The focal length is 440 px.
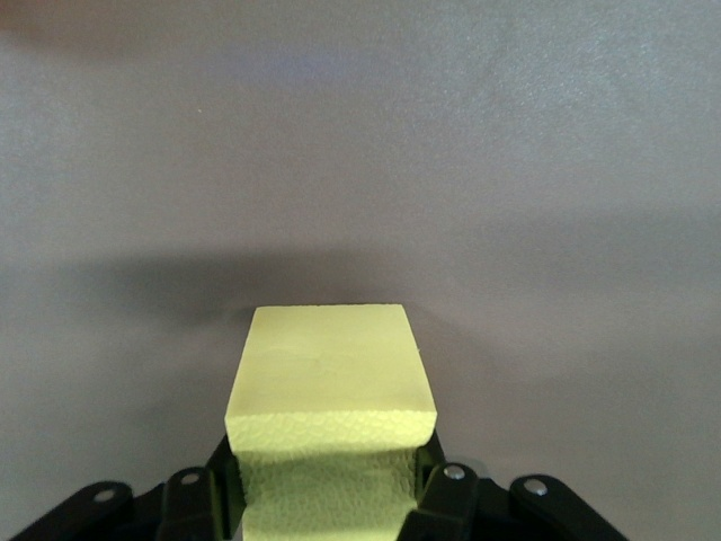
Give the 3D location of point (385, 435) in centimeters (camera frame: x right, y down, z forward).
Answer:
(0.6, 4.4, 11.6)

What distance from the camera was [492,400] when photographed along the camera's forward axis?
0.645 ft

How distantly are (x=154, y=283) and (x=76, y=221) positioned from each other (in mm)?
43

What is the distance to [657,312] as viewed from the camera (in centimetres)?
18.5

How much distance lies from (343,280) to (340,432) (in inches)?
3.28

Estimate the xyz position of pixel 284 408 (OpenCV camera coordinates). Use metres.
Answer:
(-0.020, 0.035, 0.112)

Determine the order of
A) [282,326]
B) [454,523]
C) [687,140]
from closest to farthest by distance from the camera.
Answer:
[454,523]
[282,326]
[687,140]

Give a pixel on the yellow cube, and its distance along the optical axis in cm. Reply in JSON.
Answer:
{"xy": [330, 423], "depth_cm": 11.2}

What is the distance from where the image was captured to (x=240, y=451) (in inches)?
4.98

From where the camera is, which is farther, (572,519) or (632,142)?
(632,142)

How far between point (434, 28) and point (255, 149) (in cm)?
8.4

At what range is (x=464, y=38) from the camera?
16.7 centimetres

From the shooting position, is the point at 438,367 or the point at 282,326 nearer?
the point at 282,326

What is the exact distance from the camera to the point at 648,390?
0.192 metres

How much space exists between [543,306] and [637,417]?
69 millimetres

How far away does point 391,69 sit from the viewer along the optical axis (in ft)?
0.557

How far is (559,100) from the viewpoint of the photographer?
0.170 meters

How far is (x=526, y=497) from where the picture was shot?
10.2 centimetres
